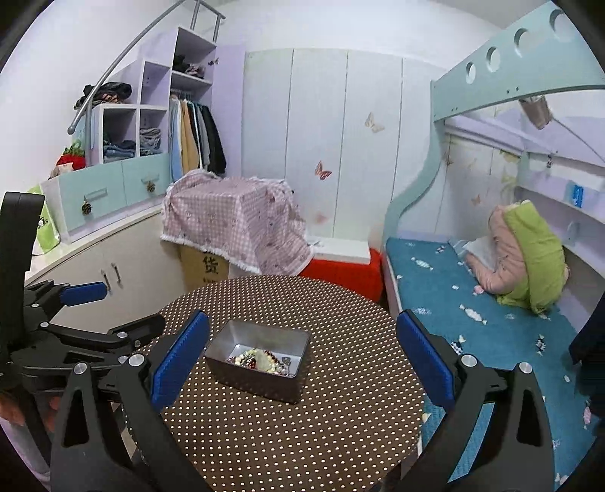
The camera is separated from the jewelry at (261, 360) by 35.2cm.
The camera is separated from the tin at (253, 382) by 28.8cm.
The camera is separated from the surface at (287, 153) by 160.3cm.
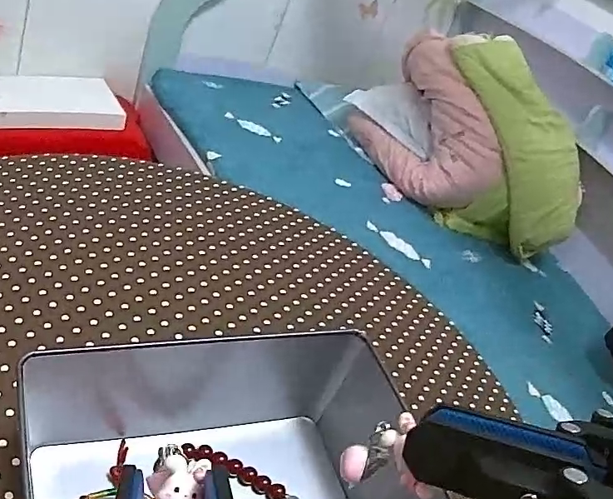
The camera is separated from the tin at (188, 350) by 18.5cm.
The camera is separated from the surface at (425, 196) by 137.6cm.
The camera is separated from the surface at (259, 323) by 32.2cm.
